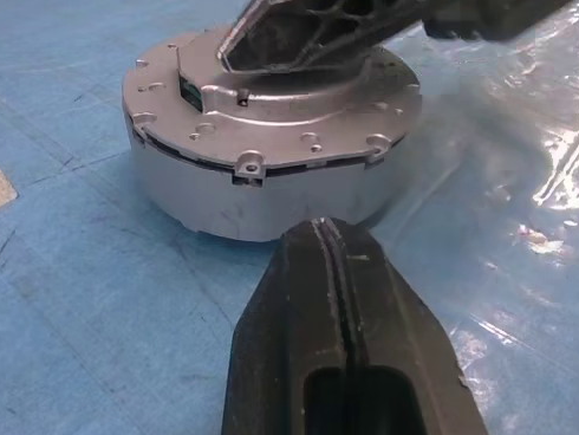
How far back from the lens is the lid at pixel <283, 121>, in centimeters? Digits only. 12.8
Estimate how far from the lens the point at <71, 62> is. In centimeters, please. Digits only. 23.7
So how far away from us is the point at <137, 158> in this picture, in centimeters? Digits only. 13.8
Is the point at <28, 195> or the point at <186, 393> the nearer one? point at <186, 393>
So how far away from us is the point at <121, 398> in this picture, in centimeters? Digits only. 11.0
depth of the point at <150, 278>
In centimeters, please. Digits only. 13.6
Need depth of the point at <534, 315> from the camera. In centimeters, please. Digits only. 13.4
